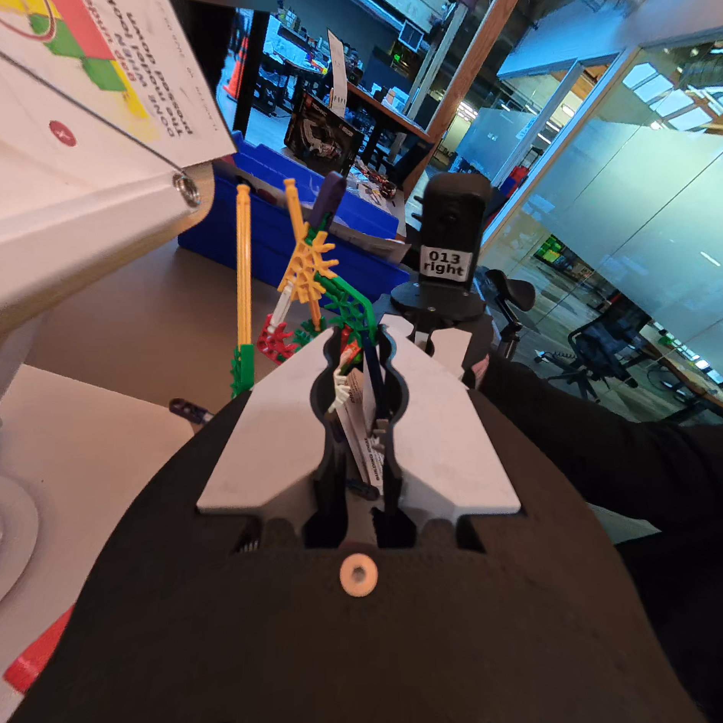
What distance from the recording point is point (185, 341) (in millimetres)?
286

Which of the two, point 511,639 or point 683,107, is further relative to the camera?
point 683,107

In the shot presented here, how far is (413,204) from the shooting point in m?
4.503

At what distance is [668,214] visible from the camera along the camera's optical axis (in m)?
2.012

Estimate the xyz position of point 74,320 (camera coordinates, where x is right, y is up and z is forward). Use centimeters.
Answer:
(-23.3, 3.3, 25.1)

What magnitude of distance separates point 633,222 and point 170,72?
9.965 ft

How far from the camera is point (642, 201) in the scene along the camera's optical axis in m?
2.213

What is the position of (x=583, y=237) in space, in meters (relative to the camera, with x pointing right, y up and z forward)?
(1.886, 1.051, 2.618)

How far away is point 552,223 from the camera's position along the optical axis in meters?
3.088

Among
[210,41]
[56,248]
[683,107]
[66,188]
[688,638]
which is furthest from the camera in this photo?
[683,107]

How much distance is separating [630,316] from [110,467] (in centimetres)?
334.0

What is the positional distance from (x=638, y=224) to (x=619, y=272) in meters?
0.363

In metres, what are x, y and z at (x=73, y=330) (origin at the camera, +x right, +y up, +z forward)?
(-0.228, 0.025, 0.244)

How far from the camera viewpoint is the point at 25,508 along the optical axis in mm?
161

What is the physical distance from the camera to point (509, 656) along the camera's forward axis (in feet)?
0.135

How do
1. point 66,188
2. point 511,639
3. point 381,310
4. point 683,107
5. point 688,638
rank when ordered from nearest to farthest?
point 511,639 → point 66,188 → point 381,310 → point 688,638 → point 683,107

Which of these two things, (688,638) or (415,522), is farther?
(688,638)

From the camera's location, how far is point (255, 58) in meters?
1.085

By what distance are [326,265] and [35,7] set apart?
4.53 inches

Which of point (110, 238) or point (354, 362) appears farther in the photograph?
point (354, 362)

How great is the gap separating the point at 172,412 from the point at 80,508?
0.074 m

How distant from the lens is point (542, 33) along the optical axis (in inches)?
188.13

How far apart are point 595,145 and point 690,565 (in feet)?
12.920
